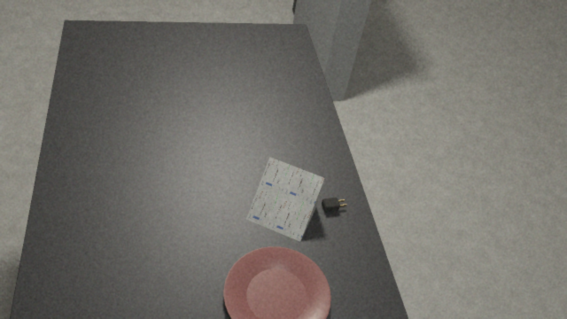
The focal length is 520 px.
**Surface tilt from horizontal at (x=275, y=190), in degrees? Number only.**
44

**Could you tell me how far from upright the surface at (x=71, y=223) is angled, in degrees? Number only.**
90

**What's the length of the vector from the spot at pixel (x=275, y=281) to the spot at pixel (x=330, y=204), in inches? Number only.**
9

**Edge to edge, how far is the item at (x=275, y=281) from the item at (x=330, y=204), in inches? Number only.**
5

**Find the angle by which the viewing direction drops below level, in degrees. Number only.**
47

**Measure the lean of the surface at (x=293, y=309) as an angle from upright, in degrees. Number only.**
90

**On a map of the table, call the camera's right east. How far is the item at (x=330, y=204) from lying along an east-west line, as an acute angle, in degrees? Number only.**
14

